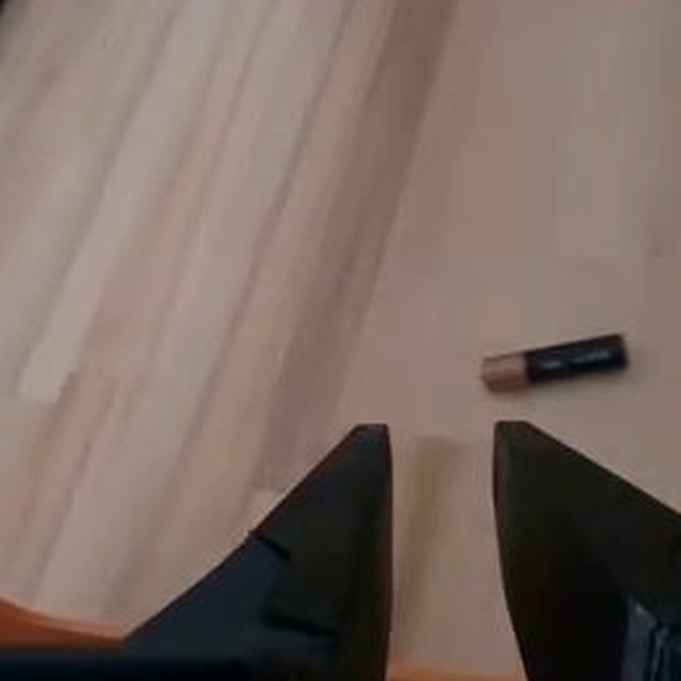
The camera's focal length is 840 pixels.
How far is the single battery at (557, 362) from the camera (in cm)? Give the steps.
True span ≈ 4.3 cm
Opposite edges: (482, 378), (625, 349)
Apparent span = √((625 − 482)² + (378 − 349)²) = 146 px
Distance = focal length × true span / apparent span = 840 × 4.3 / 146 = 24.7 cm
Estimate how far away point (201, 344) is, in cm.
31.2
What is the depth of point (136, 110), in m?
0.389
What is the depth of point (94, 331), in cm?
33.4
